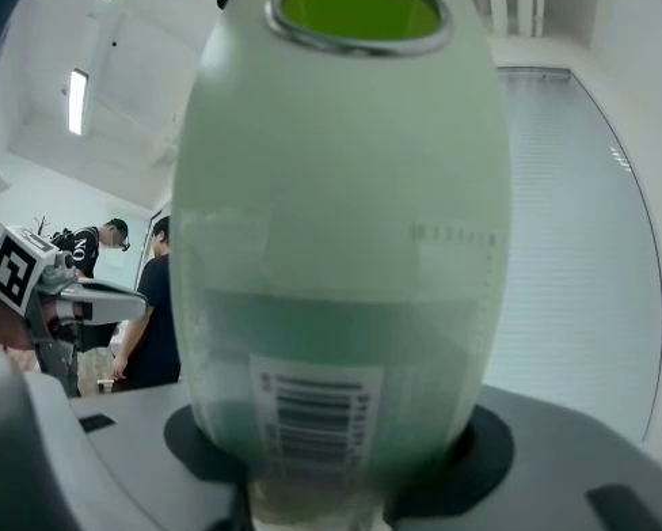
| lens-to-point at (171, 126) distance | 222.2 centimetres |
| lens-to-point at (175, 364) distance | 95.6 centimetres |
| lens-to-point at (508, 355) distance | 43.0 centimetres |
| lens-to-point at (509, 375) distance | 41.2 centimetres |
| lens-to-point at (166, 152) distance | 274.6 centimetres |
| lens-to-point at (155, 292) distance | 87.5 centimetres |
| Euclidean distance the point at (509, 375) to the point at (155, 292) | 148.1 centimetres |
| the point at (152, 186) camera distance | 306.3 centimetres |
